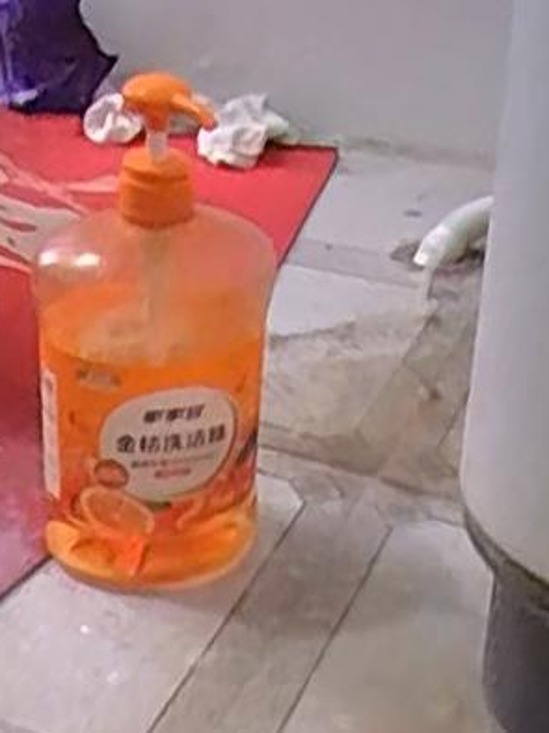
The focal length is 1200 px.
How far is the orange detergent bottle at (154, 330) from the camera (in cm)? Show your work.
Endpoints: (154, 70), (154, 590)
True span: about 26.5 cm
Span in pixels = 590 - 70 = 520 px
Depth = focal length * true span / span in pixels = 1200 * 26.5 / 520 = 61.2 cm
